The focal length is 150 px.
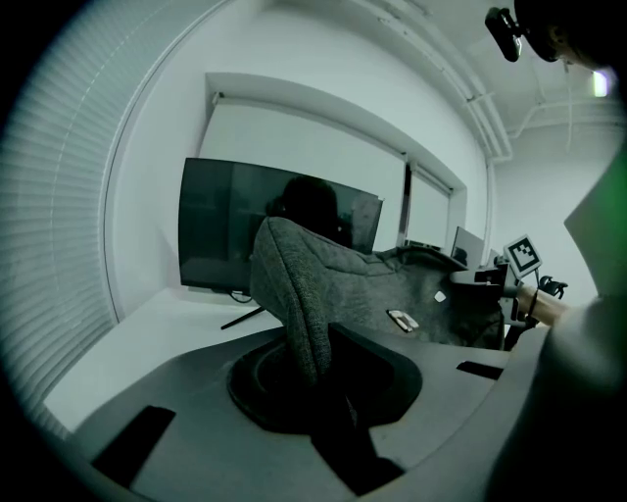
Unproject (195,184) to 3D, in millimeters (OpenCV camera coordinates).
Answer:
(-312, -172, 304)

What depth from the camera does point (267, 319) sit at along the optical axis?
442 millimetres

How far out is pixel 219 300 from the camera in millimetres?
489

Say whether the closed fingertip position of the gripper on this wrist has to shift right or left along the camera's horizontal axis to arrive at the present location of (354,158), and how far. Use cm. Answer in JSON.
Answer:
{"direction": "right", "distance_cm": 21.8}

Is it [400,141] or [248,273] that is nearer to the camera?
[248,273]

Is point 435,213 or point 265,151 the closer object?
point 265,151

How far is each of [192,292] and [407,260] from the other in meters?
0.747

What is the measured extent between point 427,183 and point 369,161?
2.327ft

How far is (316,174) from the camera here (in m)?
0.726

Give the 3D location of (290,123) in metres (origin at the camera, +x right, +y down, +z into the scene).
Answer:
(-0.133, -0.678, 0.635)

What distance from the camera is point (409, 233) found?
1064mm

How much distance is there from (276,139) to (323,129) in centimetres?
27.4

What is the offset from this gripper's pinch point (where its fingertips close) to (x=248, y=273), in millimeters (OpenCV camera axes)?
(-201, 10, 291)

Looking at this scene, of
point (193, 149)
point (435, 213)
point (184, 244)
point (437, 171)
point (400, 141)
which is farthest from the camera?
point (435, 213)

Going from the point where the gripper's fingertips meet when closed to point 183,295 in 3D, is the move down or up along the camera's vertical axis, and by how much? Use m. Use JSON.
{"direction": "down", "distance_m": 0.122}

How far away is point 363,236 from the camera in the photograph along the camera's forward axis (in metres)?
0.480

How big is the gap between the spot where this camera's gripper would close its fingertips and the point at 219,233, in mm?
373

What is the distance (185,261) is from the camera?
0.341m

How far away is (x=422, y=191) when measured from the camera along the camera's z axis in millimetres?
1054

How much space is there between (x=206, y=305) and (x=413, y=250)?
0.655 m

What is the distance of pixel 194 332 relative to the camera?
1.007ft

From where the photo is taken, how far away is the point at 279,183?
367 millimetres

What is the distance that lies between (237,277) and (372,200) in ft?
1.590

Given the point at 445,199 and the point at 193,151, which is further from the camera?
the point at 445,199

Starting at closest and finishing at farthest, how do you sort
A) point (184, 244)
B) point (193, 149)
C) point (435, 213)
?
point (184, 244) < point (193, 149) < point (435, 213)

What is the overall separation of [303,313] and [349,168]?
2.894 ft

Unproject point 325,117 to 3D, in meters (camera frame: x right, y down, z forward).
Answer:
(0.058, -0.772, 0.681)
